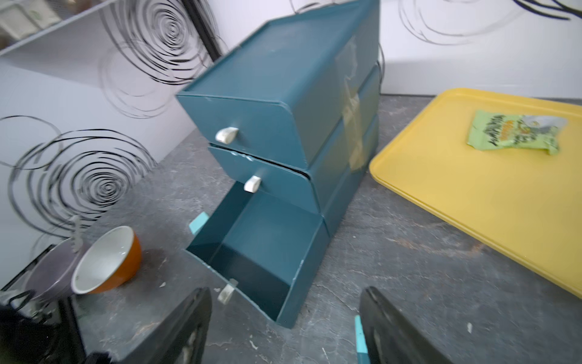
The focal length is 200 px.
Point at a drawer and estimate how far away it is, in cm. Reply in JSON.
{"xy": [271, 91], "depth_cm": 17.3}
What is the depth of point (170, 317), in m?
0.073
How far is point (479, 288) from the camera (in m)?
0.226
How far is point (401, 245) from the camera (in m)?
0.278
